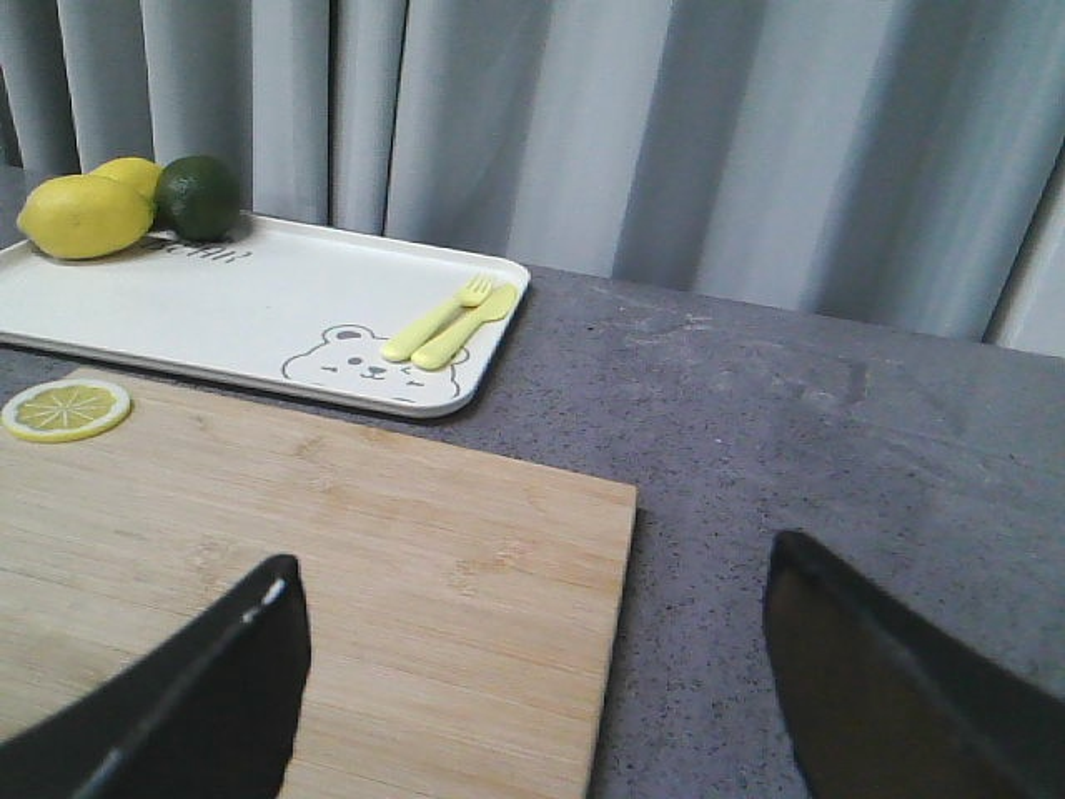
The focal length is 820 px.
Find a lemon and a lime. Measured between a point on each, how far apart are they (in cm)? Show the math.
Lemon: at (75, 215), depth ≈ 60.7 cm
Lime: at (197, 192), depth ≈ 66.5 cm
Offset across the image ≈ 7.2 cm
Depth offset = 66.5 - 60.7 = 5.8 cm
Distance = √(offset across the image² + depth offset²) = √(7.2² + 5.8²) = 9.2 cm
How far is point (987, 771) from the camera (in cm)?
6.4
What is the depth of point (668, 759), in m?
0.31
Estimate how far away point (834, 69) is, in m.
0.66
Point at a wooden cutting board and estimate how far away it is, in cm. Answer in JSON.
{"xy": [463, 573], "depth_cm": 35.8}
